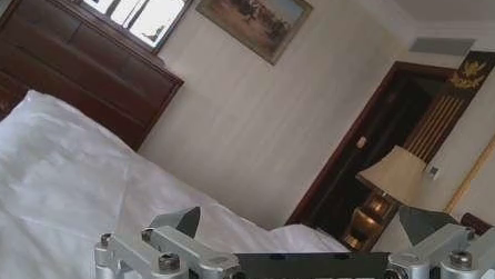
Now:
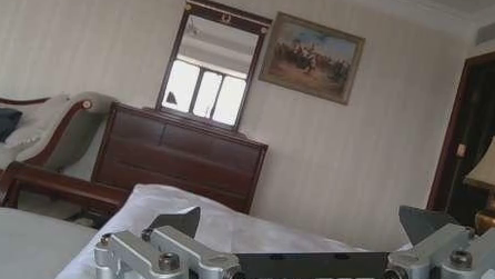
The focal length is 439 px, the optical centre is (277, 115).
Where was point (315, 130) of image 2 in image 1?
[235, 80]
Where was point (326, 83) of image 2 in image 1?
[262, 38]
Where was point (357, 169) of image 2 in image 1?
[262, 130]
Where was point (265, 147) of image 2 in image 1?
[181, 82]
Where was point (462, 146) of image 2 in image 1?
[363, 139]
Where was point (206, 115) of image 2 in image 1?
[126, 22]
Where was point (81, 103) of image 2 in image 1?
out of view
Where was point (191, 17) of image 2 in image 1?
out of view
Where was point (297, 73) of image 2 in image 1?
[237, 18]
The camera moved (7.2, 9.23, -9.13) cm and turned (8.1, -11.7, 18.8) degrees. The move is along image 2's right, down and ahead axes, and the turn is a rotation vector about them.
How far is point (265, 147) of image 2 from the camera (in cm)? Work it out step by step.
Same point in image 1: (181, 82)
Lens distortion: small
With the camera's turn undone = (181, 82) rotated by (-8.1, 11.7, -18.8) degrees = (275, 161)
Disparity in y = 161 - 147 = 14 px
Pixels from centre = 161 - 115 = 46 px
Depth = (focal length * move down - pixels from centre * move ahead) / disparity = (439 * 9.23 - 46 * (-9.13)) / 14 = (4051.97 - (-419.98)) / 14 = 4471.95 / 14 = 319.4 cm
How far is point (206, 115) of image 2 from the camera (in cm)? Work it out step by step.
Same point in image 1: (126, 22)
Lens distortion: small
With the camera's turn undone = (126, 22) rotated by (-8.1, 11.7, -18.8) degrees = (210, 123)
Disparity in y = 123 - 115 = 8 px, too small to triangulate
Depth: about 361.5 cm
